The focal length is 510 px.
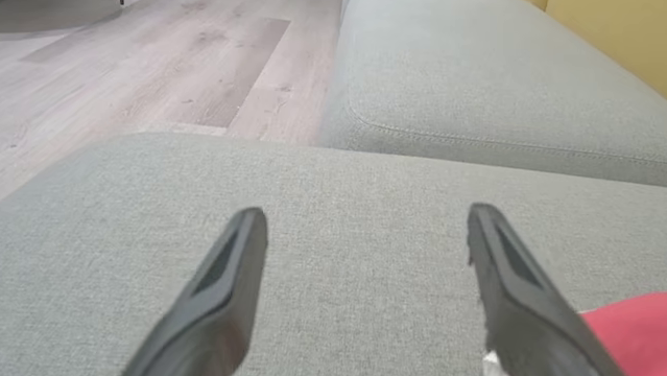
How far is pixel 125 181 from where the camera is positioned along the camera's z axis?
410mm

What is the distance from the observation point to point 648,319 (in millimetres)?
249

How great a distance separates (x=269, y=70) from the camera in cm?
177.6

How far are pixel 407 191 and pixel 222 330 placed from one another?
0.344 metres

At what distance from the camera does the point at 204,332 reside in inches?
3.01

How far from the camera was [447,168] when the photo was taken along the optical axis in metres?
0.467

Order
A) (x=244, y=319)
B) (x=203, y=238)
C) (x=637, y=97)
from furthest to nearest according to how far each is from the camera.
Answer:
(x=637, y=97) > (x=203, y=238) > (x=244, y=319)

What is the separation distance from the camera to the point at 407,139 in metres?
0.629

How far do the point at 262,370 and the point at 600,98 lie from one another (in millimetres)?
661

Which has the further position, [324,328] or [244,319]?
[324,328]

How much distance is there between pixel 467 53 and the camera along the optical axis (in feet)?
2.736

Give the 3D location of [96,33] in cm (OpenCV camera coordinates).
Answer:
(-89.3, -58.4, 195.3)

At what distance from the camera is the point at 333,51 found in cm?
205.4

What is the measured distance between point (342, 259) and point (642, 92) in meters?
0.719

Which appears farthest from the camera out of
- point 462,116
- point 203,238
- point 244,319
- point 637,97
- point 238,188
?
point 637,97

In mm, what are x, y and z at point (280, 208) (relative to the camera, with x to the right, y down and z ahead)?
(-38, 15, 380)

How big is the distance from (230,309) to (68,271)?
10.84 inches

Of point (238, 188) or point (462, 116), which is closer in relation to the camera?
point (238, 188)

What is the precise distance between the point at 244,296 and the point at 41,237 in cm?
31.4

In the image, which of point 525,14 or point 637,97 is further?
point 525,14

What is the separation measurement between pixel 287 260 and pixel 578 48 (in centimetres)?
90.6

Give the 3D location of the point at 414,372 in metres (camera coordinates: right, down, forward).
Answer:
(0.042, 0.094, 0.257)

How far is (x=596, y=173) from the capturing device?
2.067 ft
